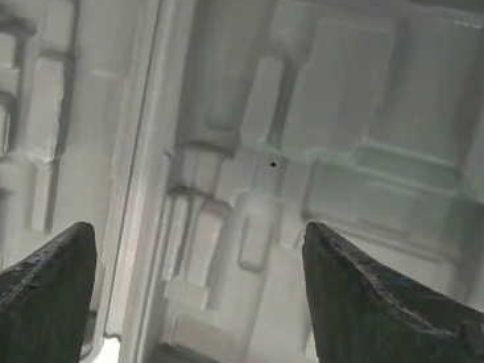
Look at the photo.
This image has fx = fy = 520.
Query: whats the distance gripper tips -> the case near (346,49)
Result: 3.0 inches, roughly.
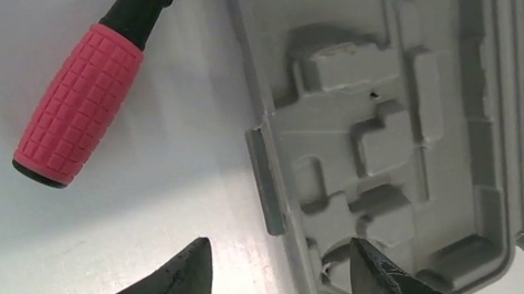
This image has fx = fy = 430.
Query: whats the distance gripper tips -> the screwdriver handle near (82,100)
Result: 3.2 inches, roughly.
